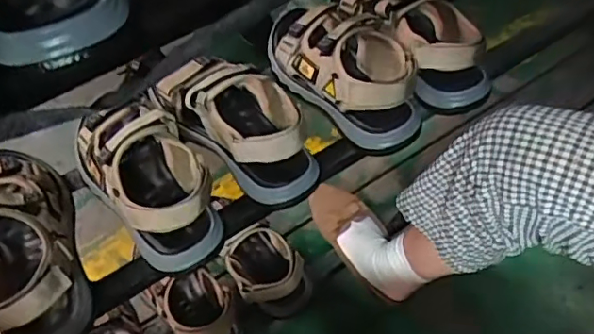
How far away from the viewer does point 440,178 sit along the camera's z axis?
60.4cm

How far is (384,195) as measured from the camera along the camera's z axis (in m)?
1.175

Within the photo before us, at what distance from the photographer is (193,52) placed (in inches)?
15.61

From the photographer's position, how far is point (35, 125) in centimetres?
36.6

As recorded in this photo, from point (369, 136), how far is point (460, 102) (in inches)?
5.08

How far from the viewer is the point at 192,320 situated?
860mm

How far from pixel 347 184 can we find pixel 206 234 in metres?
0.621

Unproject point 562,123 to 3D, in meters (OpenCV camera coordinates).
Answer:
(0.233, -0.039, 0.481)

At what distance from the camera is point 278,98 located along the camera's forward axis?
647 millimetres

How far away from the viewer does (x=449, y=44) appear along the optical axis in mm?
670

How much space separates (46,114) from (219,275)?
1.885 ft

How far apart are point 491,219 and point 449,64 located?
0.214 meters

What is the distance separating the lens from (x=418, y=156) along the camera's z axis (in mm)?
1088

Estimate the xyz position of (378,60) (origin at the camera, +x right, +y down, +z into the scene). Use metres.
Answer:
(0.108, -0.140, 0.722)

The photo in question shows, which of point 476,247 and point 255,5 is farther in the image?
point 476,247

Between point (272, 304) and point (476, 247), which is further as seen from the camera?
point (272, 304)

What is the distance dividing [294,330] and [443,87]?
45.3 cm

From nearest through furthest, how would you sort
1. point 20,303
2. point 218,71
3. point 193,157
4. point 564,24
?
point 20,303 → point 193,157 → point 218,71 → point 564,24

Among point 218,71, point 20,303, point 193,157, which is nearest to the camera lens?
point 20,303

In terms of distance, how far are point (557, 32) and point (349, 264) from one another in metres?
0.477

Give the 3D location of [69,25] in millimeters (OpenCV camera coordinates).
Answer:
(-136, -84, 327)

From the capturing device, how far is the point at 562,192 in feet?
1.534

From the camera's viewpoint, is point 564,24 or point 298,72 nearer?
point 298,72
